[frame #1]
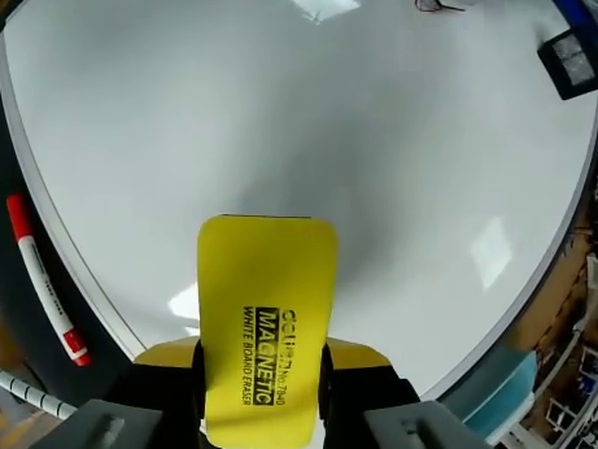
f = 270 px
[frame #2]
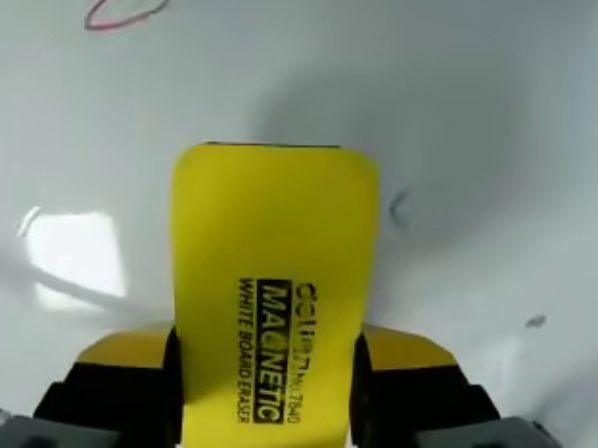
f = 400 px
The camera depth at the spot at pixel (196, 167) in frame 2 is 3in.
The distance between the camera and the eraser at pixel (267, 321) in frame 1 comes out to 3in.
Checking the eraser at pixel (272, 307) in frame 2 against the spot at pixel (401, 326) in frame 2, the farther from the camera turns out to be the spot at pixel (401, 326) in frame 2.
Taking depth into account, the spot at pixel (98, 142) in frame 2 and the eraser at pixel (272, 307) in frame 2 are 4in apart.
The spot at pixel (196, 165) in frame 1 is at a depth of 6in.
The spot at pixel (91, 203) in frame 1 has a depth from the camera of 5in.
